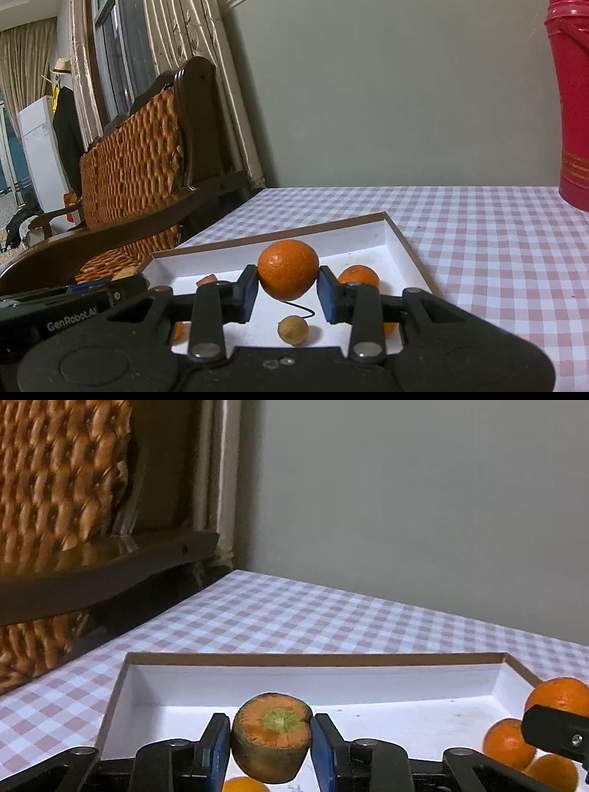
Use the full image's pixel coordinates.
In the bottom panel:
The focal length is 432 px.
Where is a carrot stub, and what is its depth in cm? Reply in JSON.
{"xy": [271, 744], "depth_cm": 14.0}
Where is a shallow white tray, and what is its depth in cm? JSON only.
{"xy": [133, 684], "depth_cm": 30.0}
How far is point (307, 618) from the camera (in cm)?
52.0
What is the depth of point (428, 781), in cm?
8.9
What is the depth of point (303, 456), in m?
0.64
